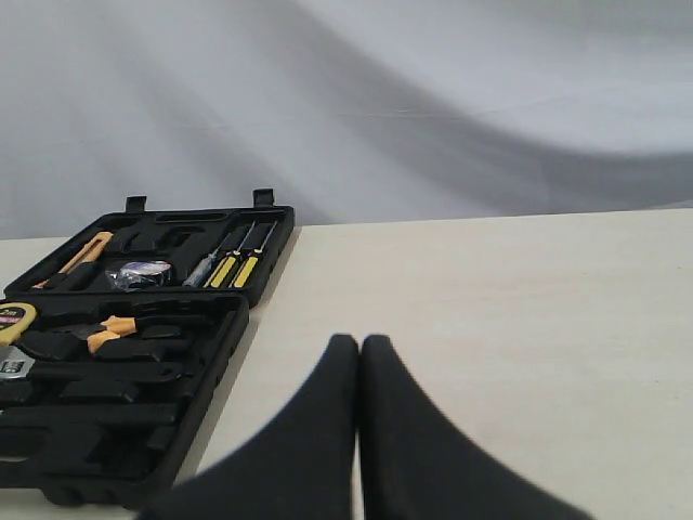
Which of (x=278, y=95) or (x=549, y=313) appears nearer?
(x=549, y=313)

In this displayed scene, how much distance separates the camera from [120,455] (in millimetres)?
354

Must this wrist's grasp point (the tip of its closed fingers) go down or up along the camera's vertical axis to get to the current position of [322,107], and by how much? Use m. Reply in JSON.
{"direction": "up", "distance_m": 0.243}

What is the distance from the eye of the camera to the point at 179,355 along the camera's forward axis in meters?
0.45

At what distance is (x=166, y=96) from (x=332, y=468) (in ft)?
2.90

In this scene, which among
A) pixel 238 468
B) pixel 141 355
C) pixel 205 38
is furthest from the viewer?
pixel 205 38

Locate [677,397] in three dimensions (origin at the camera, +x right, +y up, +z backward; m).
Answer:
(0.234, -0.112, -0.380)

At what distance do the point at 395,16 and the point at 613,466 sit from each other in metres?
0.67

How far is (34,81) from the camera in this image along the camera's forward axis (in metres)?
0.85

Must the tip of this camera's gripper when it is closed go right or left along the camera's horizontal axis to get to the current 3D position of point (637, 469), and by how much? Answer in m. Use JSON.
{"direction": "right", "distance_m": 0.177}

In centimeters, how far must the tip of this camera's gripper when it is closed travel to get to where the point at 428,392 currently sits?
30.3

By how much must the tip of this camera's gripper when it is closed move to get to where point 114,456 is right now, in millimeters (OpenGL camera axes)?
(-152, -109, -231)

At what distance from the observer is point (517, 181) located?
0.89m

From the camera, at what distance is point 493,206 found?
91.7 centimetres

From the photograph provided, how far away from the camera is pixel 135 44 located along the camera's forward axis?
2.716ft

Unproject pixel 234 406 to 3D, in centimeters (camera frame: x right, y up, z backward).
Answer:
(-8.5, -12.9, -40.9)

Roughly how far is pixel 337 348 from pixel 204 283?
0.47 meters

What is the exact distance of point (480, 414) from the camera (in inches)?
15.01

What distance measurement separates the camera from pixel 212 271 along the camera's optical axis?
22.57 inches

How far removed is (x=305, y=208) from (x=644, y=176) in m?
0.56

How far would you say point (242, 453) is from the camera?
0.226 ft

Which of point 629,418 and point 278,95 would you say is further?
point 278,95

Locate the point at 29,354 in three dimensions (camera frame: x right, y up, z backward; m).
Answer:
(-0.266, -0.098, -0.454)

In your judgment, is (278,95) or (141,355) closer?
(141,355)

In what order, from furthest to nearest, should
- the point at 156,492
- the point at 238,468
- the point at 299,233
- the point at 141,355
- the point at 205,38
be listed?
the point at 205,38
the point at 299,233
the point at 141,355
the point at 156,492
the point at 238,468

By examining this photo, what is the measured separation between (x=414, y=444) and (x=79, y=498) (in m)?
0.34

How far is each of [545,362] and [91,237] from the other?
54.6cm
